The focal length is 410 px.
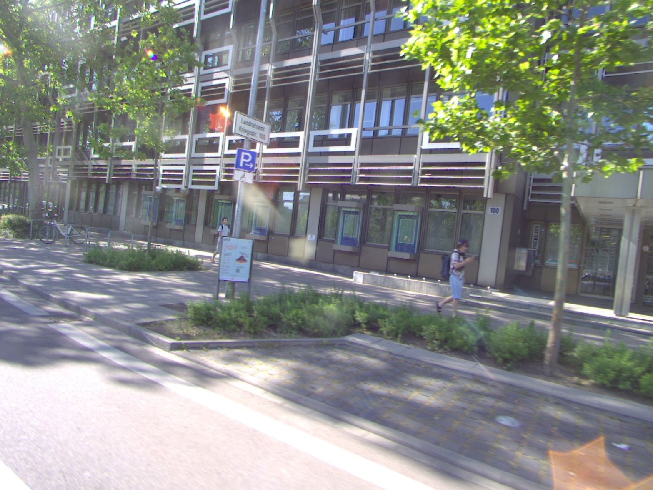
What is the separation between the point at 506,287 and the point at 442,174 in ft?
14.2

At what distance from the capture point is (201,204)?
72.7ft

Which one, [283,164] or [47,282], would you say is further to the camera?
[283,164]

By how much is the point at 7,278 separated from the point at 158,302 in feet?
13.1

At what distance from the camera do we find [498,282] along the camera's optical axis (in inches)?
519

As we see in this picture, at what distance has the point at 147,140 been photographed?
475 inches

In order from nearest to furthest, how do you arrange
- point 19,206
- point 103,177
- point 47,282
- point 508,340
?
point 508,340 < point 47,282 < point 103,177 < point 19,206

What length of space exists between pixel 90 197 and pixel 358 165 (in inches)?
886

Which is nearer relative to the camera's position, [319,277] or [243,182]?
[243,182]

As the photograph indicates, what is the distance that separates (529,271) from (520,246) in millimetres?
1242

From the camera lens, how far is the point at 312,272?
53.4 feet

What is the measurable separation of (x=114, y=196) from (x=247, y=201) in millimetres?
11617

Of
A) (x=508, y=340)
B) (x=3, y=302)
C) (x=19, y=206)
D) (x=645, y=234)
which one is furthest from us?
(x=19, y=206)

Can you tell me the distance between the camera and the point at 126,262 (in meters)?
11.7

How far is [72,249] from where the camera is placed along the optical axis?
52.6 ft

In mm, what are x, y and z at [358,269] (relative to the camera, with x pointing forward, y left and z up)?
(16374, -1301, -951)

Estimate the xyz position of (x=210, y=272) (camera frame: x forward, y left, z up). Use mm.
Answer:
(12985, 3589, -838)

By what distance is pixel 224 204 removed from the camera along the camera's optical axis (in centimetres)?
2111

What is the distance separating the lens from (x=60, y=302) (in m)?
7.23

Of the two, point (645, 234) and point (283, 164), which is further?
point (283, 164)

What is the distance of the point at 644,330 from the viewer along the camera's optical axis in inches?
352

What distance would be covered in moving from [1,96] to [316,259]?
2325 cm

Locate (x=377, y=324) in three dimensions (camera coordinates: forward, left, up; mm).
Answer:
(7683, -968, -1442)
